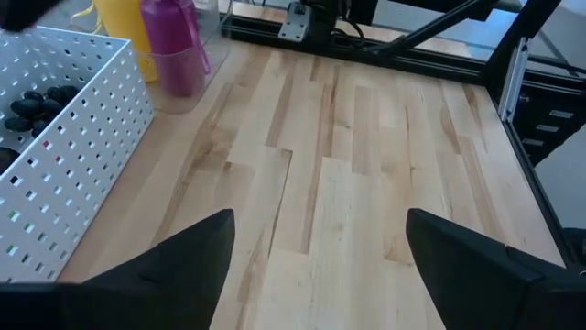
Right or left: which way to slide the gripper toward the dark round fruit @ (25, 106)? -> left
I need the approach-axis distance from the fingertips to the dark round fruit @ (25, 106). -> 9.9 in
